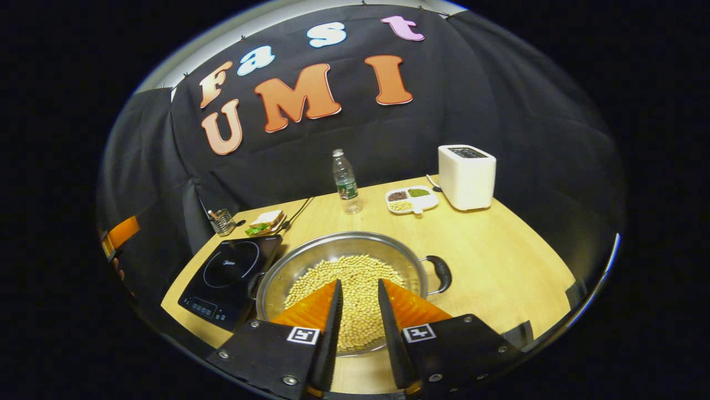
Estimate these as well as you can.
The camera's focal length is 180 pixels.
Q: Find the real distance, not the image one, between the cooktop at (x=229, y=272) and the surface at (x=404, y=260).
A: 15.0 inches
